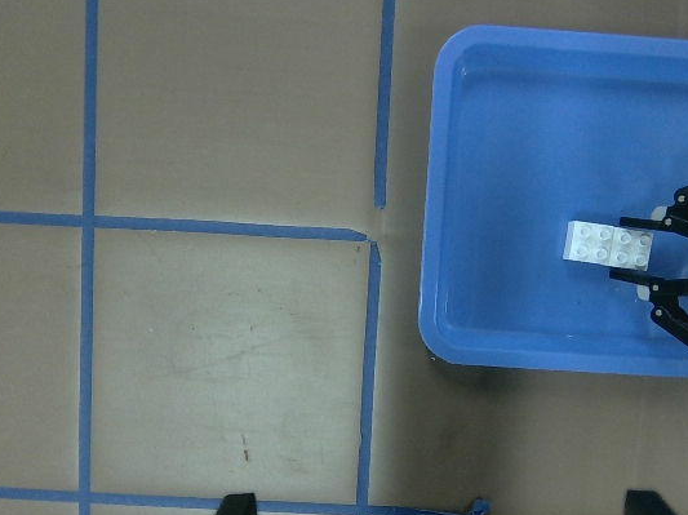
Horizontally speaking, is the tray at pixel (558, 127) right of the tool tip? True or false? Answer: true
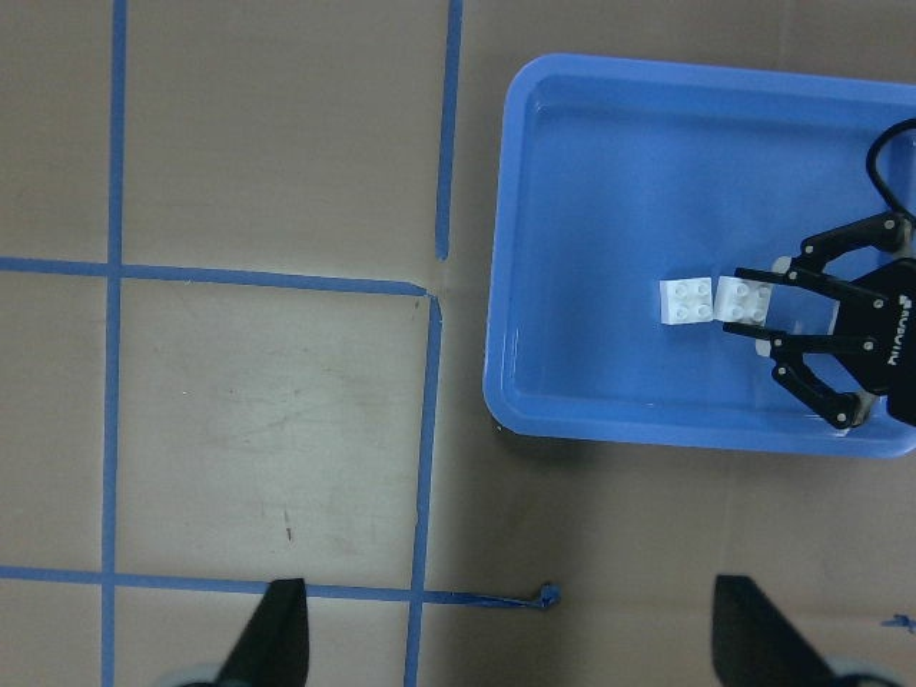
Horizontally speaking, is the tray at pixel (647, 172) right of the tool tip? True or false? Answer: true
